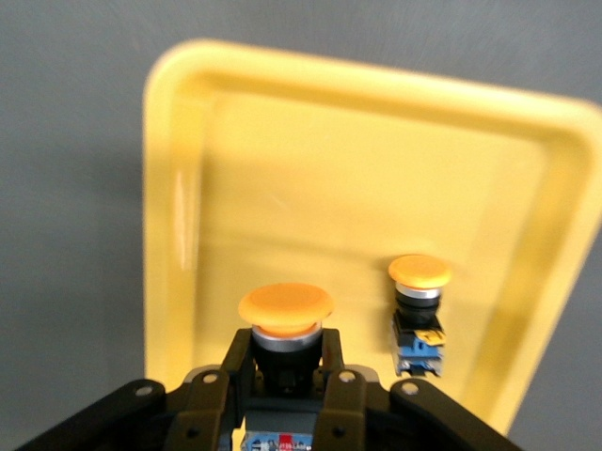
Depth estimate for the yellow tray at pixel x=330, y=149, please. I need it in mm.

Maybe 236 mm.

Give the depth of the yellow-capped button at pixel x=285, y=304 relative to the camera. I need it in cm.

It's about 14.8 cm away.

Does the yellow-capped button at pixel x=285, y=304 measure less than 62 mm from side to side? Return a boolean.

true

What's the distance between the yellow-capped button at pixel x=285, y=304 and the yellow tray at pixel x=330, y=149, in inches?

About 4.8 in.

